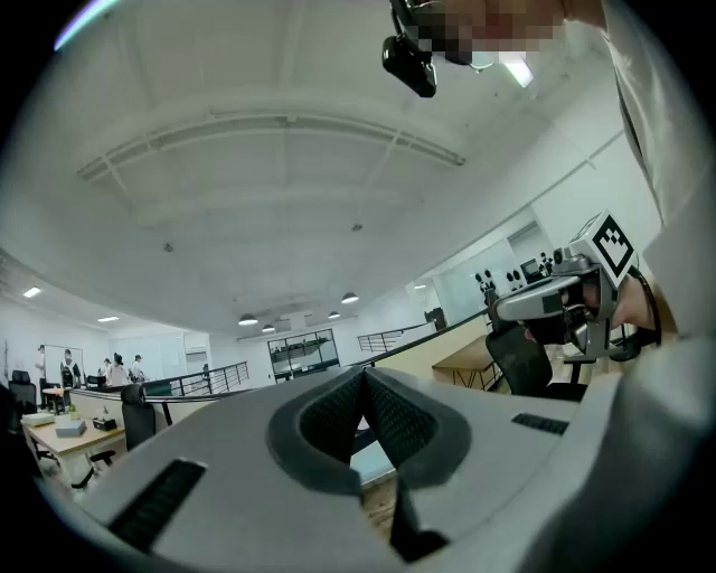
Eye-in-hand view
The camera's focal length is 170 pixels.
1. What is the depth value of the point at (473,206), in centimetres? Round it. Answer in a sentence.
The range from the camera to the point at (473,206) is 249 cm.
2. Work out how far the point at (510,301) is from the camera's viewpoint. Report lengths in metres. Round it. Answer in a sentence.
In camera coordinates, the point at (510,301) has a depth of 0.15 m.
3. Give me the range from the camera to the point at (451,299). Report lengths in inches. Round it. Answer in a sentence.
From the viewpoint of this photo, the point at (451,299) is 217 in away.
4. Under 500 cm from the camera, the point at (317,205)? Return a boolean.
True
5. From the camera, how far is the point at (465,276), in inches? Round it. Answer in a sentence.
The point at (465,276) has a depth from the camera of 196 in.
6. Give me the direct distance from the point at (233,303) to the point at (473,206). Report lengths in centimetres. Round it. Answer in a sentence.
The point at (233,303) and the point at (473,206) are 716 cm apart.
